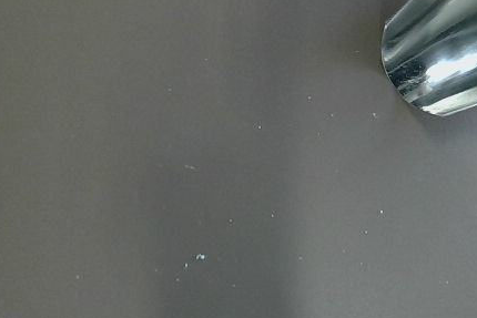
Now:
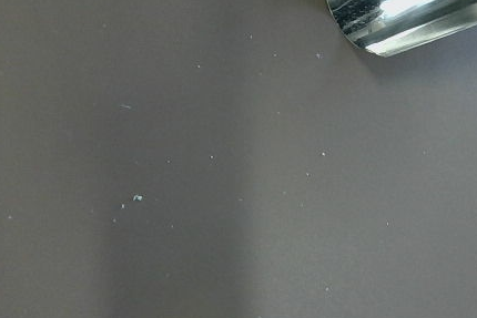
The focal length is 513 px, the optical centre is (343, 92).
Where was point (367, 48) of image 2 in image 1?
[423, 107]
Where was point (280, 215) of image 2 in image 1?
[339, 274]
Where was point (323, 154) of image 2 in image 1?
[381, 212]
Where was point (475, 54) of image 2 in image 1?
out of view
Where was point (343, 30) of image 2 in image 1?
[398, 90]
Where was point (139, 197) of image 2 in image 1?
[201, 257]
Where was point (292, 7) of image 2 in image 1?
[348, 68]
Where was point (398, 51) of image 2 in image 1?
[454, 111]
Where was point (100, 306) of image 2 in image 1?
out of view
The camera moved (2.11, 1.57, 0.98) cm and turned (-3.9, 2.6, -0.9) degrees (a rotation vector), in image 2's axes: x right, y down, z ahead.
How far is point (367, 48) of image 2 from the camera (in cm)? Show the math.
Match in image 1: (423, 107)
Lens distortion: small
Corrected for the turn = (423, 107) rotated by (3.9, -2.6, 0.9) degrees = (399, 73)
Parallax in x = 399 - 367 = 32 px
Pixels from centre = 399 - 343 = 56 px
Depth = (focal length × move right - pixels from centre × move ahead) / parallax = (513 × 2.11 - 56 × 0.98) / 32 = (1082.43 - 54.88) / 32 = 1027.55 / 32 = 32.1 cm
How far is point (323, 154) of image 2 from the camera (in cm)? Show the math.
Match in image 1: (381, 212)
Lens distortion: small
Corrected for the turn = (381, 212) rotated by (3.9, -2.6, 0.9) degrees = (356, 176)
Parallax in x = 356 - 323 = 33 px
Pixels from centre = 356 - 343 = 13 px
Depth = (focal length × move right - pixels from centre × move ahead) / parallax = (513 × 2.11 - 13 × 0.98) / 33 = (1082.43 - 12.74) / 33 = 1069.69 / 33 = 32.4 cm
